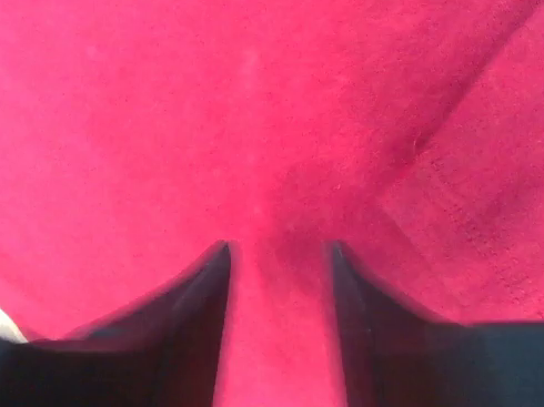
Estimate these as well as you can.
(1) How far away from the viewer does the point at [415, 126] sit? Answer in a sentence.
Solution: That's 0.137 m.
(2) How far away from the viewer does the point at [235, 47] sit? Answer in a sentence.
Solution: That's 0.146 m.
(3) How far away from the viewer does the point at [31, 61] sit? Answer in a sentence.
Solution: That's 0.176 m.
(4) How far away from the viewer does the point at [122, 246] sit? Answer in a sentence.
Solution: That's 0.198 m.
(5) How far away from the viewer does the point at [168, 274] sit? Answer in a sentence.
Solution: That's 0.196 m.
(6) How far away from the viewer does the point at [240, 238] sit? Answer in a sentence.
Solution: That's 0.176 m.
